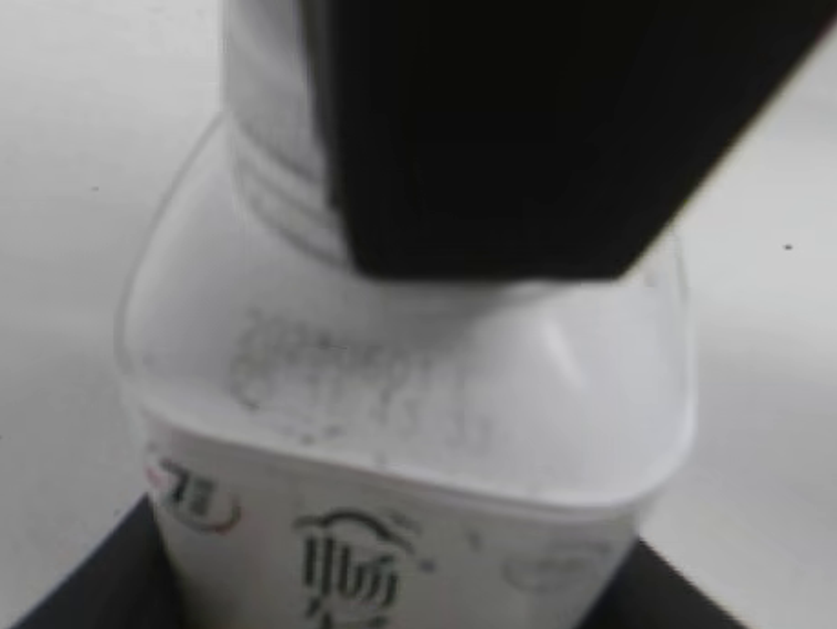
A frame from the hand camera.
| required fingertip move to reach the bottle at (404,483) | right by 0.2 centimeters; up by 3.3 centimeters; back by 4.1 centimeters |
